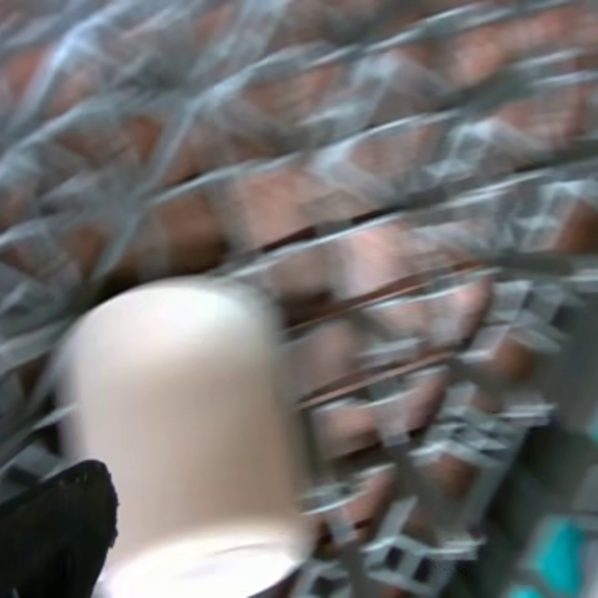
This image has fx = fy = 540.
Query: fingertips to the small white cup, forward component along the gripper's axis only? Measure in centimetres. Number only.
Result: 4.5
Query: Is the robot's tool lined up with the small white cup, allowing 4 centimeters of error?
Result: no
